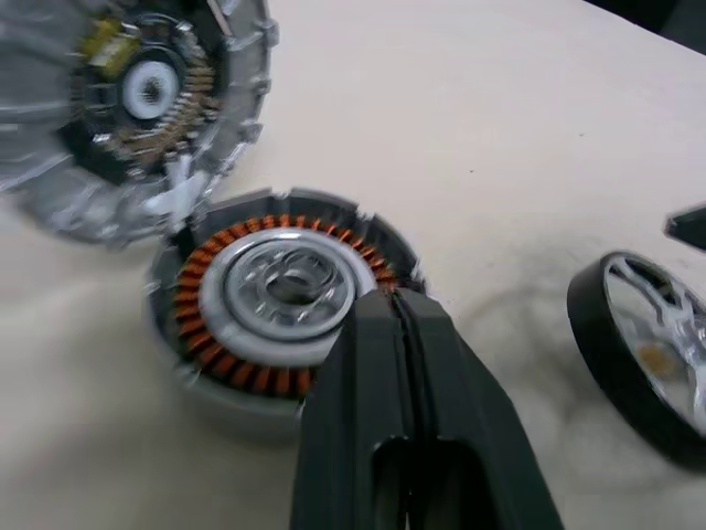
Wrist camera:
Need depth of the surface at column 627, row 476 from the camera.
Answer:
Close to 15.0 cm.
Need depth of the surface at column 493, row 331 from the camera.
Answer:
Close to 18.4 cm.
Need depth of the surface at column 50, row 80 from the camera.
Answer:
Close to 9.6 cm.
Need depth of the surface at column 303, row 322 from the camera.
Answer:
Close to 14.6 cm.
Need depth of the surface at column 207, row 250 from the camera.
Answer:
Close to 16.2 cm.
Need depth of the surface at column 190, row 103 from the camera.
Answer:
Close to 13.6 cm.
